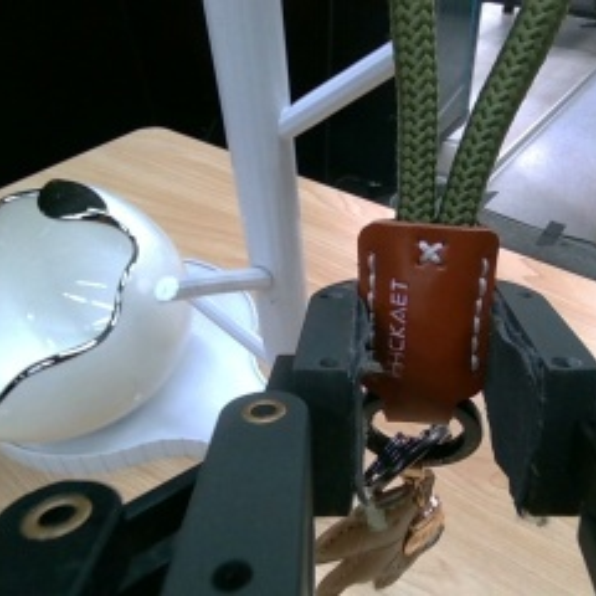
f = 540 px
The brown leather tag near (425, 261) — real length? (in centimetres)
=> 3 cm.
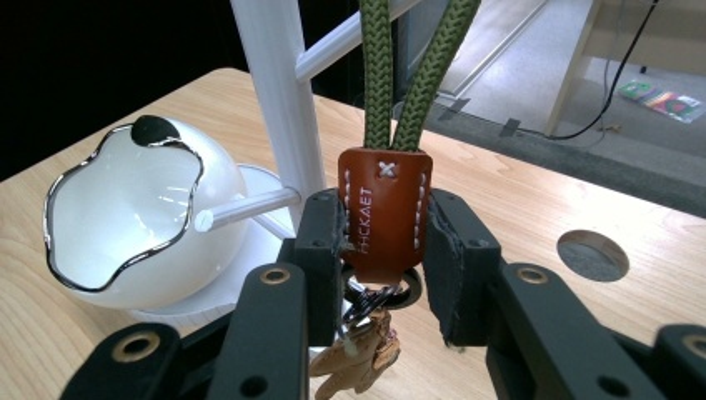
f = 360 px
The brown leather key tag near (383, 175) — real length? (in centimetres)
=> 3 cm.
